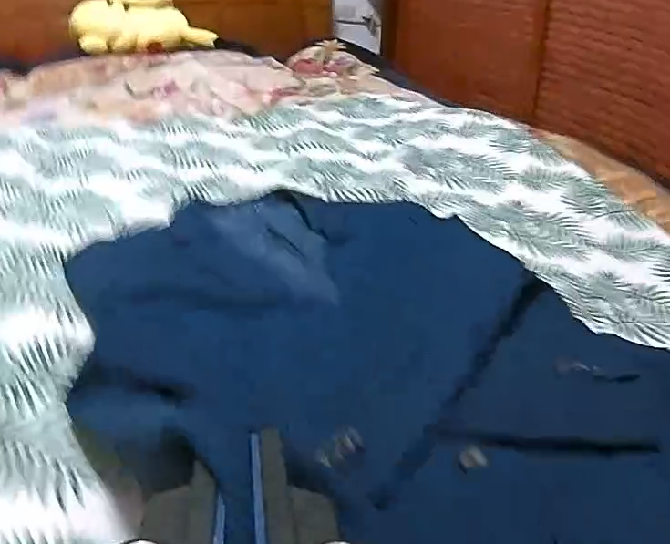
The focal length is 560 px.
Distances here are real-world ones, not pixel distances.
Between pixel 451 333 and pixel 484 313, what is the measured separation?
4.6 centimetres

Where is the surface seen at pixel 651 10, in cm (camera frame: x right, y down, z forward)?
(66.5, -52.9, 92.3)

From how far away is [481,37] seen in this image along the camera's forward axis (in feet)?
4.74

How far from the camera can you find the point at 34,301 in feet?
1.54

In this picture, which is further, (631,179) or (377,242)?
(631,179)

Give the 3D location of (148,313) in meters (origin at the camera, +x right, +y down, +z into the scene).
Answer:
(-0.152, 0.033, 0.439)

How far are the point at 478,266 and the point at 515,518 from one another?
327 mm

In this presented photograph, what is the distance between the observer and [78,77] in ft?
4.62

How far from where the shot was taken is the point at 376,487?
320 millimetres

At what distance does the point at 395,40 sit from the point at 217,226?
146.4cm

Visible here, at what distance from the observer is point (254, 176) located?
0.84 meters

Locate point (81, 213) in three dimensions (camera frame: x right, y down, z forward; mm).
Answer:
(-323, -78, 666)

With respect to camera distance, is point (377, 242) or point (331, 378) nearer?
point (331, 378)

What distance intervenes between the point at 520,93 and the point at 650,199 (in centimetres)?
62.2

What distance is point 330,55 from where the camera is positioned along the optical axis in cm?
181.0

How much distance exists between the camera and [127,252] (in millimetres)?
559

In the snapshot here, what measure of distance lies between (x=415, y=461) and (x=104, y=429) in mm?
203

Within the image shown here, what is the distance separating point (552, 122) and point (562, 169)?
0.46 metres

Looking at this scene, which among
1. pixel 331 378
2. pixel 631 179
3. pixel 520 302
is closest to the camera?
pixel 331 378

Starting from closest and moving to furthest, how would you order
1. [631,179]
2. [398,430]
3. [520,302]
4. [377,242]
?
[398,430]
[520,302]
[377,242]
[631,179]

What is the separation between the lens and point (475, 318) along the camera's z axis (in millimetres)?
487

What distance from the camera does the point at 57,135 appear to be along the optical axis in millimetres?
985
